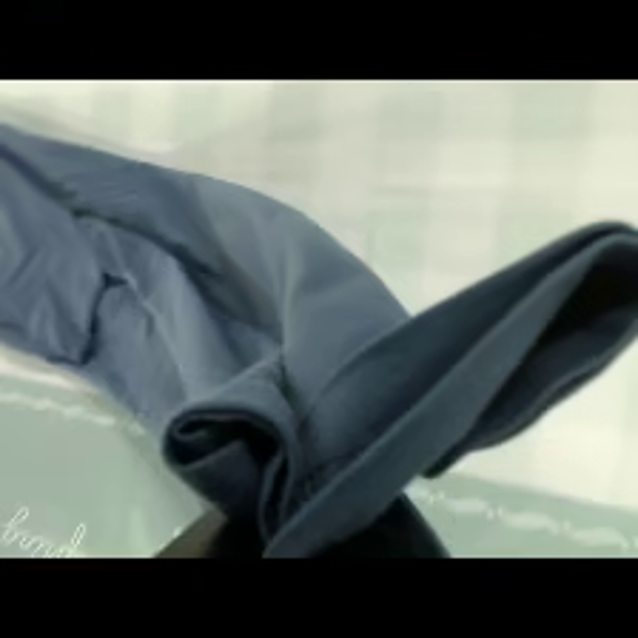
camera-to-pixel (508, 494) distance (centimetres): 38.1
depth at pixel (571, 172) (centimetres): 36.0
depth at pixel (474, 209) (centimetres): 38.5
greater camera distance (pixel (505, 115), pixel (269, 103)): pixel (269, 103)
Euclidean distance pixel (459, 516) to pixel (571, 172) (centimetres): 20.8
lens-to-pixel (474, 101) distance (centimetres): 38.2
